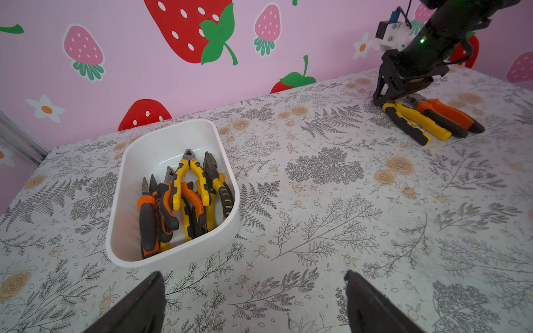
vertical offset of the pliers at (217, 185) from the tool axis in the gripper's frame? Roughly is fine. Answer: down 2 in
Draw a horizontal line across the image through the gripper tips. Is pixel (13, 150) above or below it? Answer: above
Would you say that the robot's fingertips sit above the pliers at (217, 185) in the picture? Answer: no
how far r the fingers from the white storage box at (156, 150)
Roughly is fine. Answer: around 13 in
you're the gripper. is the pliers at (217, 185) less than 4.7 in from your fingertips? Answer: no
